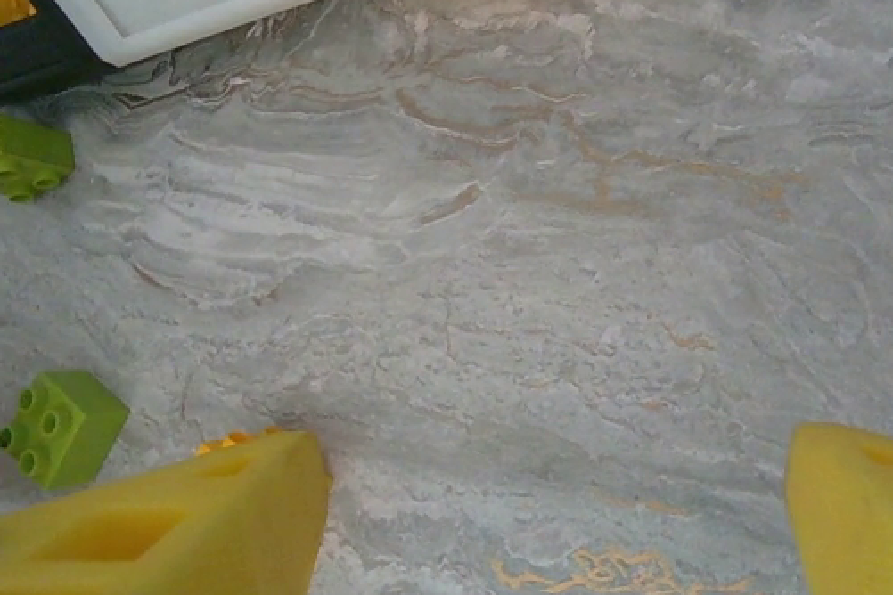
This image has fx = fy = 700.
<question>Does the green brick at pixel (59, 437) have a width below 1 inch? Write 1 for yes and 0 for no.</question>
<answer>0</answer>
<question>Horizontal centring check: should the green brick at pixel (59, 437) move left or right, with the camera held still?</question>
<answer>Right.</answer>
